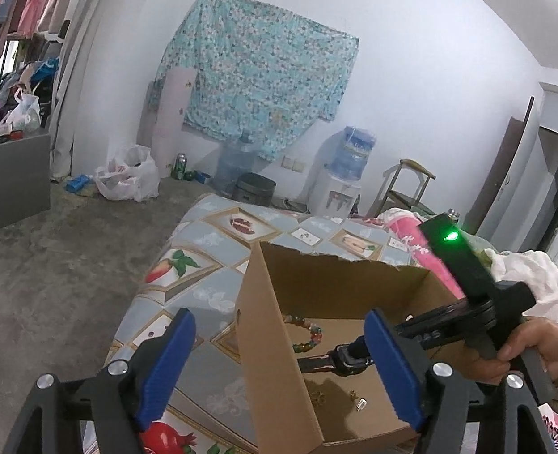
> quick q: the spot near column 196, row 284 under 0.15 m from the cam?
No.
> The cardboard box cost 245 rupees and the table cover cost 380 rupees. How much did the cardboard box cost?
245 rupees
> Would you say the surface at column 253, row 314 is behind the surface at column 434, row 165, depth-wise, from the camera's view?
No.
> Identify whichever of the surface at column 467, row 198 and the box near column 276, row 346 lies farther from the camera.
The surface at column 467, row 198.
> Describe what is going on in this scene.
A person's hand holds a black handheld device over an open cardboard box with a few small items inside. The box sits on a table with a fruit-patterned cover, in a room with a grey floor and white walls. Plastic bags, water jugs and a chair are in the background.
> Please determine how far apart the spot near column 196, row 284 and the surface at column 269, row 305 are. Answer in metres.
0.16 m.
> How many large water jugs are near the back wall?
There are two large water jugs near the back wall.
